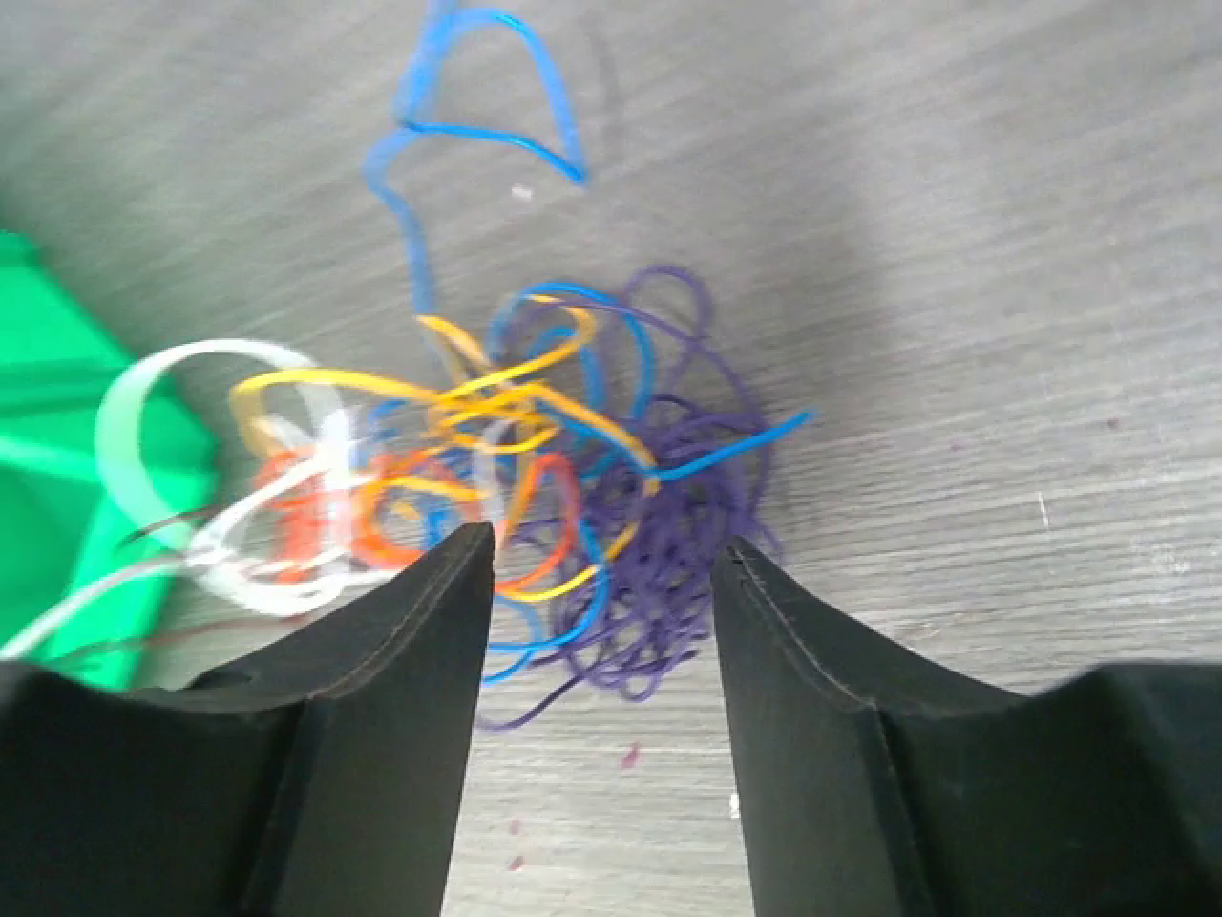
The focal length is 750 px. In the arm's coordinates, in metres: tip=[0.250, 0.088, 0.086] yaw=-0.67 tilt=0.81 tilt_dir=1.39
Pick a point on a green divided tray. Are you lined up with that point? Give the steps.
Green divided tray: at (62, 524)
Going straight down, the gripper lands at: (705, 486)
Offset right in the image ≈ -0.301 m
Offset up in the image ≈ -0.047 m
Image right, in the arm's axes = (cos(yaw), sin(yaw)) = (cos(-0.67), sin(-0.67)) = (0.784, -0.621)
Image up, in the arm's axes = (-sin(yaw), cos(yaw)) = (0.621, 0.784)
Move = offset right × image right + offset up × image up = -0.301 × (0.784, -0.621) + (-0.047) × (0.621, 0.784) = (-0.265, 0.150) m
New position = tip + move = (0.250, 0.088) + (-0.265, 0.150) = (-0.015, 0.238) m
Distance to move = √((-0.265)² + 0.150²) = 0.305 m
Lined up (within 0.02 m)? 0.305 ≥ 0.02, so no
